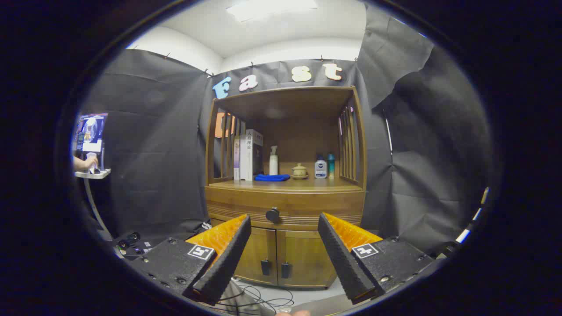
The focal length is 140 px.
[INFO] the small lidded ceramic pot at pixel (299, 170) / the white-and-blue bottle at pixel (321, 167) distance: 0.114 metres
[INFO] the small lidded ceramic pot at pixel (299, 170) depth: 0.674 metres
[INFO] closer to camera (the small round dark knob at pixel (272, 215) vs the white spray bottle at pixel (273, 160)): the small round dark knob
[INFO] the folded blue cloth at pixel (272, 177) depth from viewpoint: 0.633 metres
[INFO] the white-and-blue bottle at pixel (321, 167) vs the brown wooden cabinet at pixel (286, 245) nearer camera: the brown wooden cabinet
[INFO] measured depth of the surface at (297, 220): 0.394 metres
[INFO] the surface at (266, 61) depth from viewpoint: 1.265 metres
[INFO] the surface at (272, 248) vs the surface at (220, 181) closest: the surface at (272, 248)
